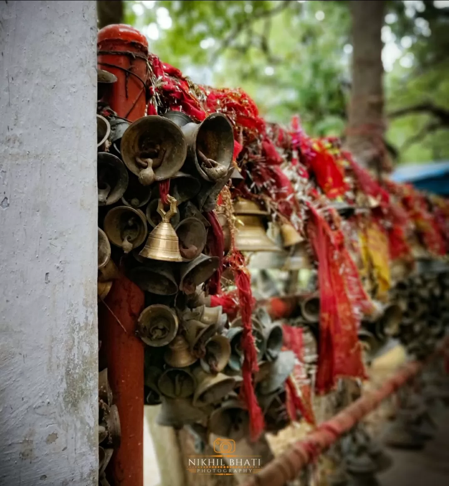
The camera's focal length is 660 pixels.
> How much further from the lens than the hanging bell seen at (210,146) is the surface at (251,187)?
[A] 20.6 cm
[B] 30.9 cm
B
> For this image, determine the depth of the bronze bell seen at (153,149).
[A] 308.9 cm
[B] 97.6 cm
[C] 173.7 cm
B
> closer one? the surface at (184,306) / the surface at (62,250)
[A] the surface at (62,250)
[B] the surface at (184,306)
A
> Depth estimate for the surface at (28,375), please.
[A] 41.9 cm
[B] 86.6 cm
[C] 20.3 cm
B
